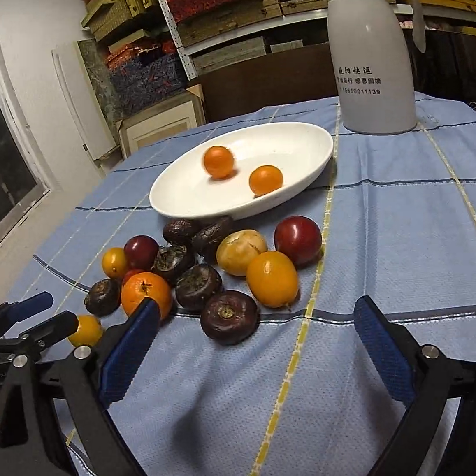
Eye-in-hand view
> If the yellow fruit at <241, 247> were turned to face the white thermos jug, would it be facing to the right or left in the photo?
Right
> If this photo were cropped to just its right half, would most of the white thermos jug survive the crop?
Yes
> If the picture were flipped upside down, would the orange at <271, 271> be below the white thermos jug?
No
> If the camera were focused on the orange at <271, 271>, would switching to the white thermos jug mean focusing nearer?
No
